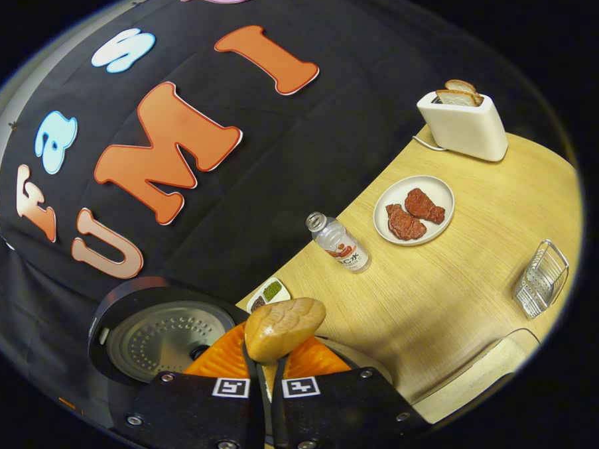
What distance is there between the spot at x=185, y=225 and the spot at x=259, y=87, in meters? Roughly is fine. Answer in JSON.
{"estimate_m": 0.50}

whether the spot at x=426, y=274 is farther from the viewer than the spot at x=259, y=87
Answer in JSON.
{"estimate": false}

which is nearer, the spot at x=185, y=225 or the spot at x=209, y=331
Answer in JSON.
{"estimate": "spot at x=209, y=331"}

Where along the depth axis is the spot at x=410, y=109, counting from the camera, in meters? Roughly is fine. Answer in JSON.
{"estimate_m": 0.62}

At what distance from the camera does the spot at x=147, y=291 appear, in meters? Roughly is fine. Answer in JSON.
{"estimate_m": 0.16}

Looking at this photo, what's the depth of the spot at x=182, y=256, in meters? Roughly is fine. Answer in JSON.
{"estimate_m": 0.60}

